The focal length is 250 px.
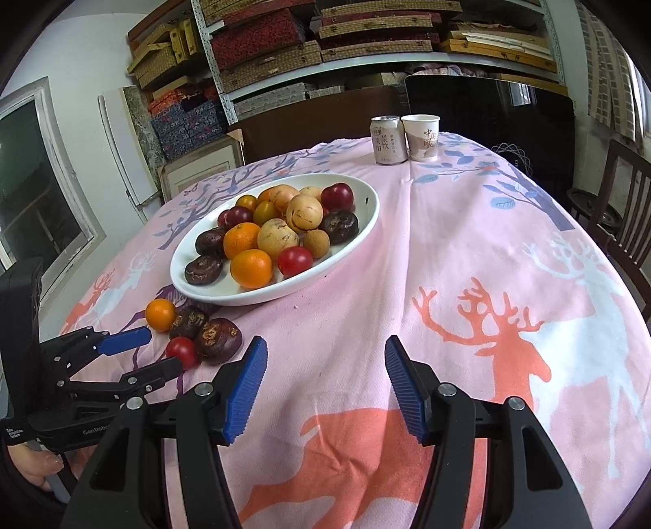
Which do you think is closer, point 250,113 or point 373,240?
point 373,240

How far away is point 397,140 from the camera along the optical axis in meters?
0.393

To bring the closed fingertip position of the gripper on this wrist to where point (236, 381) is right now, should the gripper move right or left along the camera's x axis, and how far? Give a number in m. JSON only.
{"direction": "left", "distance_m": 0.035}

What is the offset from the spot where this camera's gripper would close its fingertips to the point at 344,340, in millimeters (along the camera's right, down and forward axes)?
(11, 8, 45)

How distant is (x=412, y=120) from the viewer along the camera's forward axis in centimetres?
35.3

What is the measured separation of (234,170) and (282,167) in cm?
22.6

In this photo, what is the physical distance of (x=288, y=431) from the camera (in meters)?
0.129

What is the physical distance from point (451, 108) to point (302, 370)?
119.0 centimetres

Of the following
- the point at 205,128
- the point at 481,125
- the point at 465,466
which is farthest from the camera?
the point at 205,128

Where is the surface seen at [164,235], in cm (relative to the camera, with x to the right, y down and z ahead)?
(-33.6, -8.6, 43.3)

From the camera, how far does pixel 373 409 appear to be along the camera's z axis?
0.131 m

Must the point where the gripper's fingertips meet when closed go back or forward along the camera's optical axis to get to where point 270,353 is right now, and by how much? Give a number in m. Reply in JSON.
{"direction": "forward", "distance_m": 0.055}

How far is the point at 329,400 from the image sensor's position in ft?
0.462

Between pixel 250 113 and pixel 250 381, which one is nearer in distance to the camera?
pixel 250 381

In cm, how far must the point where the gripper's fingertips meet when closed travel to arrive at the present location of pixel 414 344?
6.7

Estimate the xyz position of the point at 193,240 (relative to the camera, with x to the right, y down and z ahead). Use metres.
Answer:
(-0.185, -0.051, 0.308)

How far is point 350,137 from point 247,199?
3.190 ft

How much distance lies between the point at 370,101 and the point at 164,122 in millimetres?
1298

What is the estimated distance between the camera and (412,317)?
0.174m

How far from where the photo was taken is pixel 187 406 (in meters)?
0.064

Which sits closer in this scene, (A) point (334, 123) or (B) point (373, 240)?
(B) point (373, 240)

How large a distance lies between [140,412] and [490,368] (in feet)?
0.588

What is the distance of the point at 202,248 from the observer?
26.0cm

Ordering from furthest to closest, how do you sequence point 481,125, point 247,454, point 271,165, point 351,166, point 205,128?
1. point 205,128
2. point 481,125
3. point 271,165
4. point 351,166
5. point 247,454

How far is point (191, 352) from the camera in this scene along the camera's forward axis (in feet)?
0.583

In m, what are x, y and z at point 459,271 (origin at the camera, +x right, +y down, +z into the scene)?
(0.113, -0.005, 0.192)

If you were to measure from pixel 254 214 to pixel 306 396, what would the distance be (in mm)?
226
